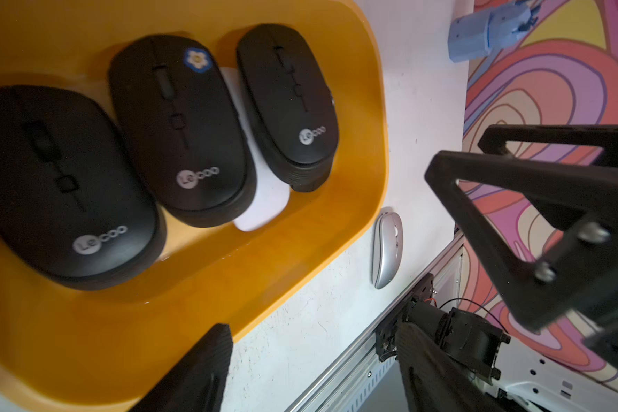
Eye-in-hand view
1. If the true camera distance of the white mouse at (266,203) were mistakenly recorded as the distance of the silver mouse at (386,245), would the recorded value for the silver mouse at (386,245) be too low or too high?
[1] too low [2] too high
1
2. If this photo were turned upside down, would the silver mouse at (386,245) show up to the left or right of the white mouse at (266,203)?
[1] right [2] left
2
